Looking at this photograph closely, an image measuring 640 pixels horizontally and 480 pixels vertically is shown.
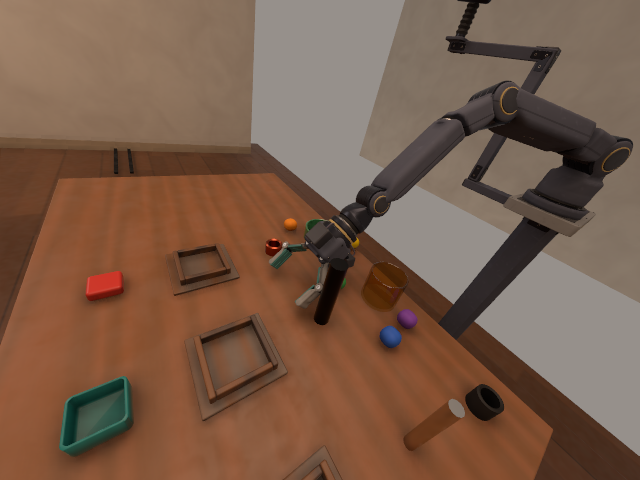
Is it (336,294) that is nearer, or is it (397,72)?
(336,294)

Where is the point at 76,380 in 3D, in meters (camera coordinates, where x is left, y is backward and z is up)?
(0.286, -0.272, -0.165)

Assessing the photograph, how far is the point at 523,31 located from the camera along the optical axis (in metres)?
2.59

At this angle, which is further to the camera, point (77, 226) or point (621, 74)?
point (621, 74)

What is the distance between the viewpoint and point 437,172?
3.64 meters

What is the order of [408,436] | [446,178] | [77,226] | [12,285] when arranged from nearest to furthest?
1. [408,436]
2. [77,226]
3. [12,285]
4. [446,178]

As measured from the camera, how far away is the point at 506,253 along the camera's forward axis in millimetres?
784

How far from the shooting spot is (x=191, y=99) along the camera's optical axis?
277.2cm

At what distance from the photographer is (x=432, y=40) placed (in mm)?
3352

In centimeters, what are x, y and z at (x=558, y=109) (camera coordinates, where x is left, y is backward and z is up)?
(-45.2, -43.9, 24.7)

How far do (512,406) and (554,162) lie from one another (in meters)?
3.41

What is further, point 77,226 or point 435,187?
point 435,187

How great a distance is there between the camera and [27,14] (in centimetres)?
188.2

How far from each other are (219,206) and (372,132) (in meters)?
4.54

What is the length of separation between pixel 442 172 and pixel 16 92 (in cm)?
485.4

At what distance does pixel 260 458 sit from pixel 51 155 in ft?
11.27

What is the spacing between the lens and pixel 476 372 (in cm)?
38.8

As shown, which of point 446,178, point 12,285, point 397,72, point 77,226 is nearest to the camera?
point 77,226

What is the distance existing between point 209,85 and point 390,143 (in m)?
2.99

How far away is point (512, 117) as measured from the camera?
0.43 meters

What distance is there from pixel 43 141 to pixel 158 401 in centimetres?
348.7

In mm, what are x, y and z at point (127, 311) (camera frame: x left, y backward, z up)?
(292, -350, -108)

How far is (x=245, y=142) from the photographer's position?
3.40 m
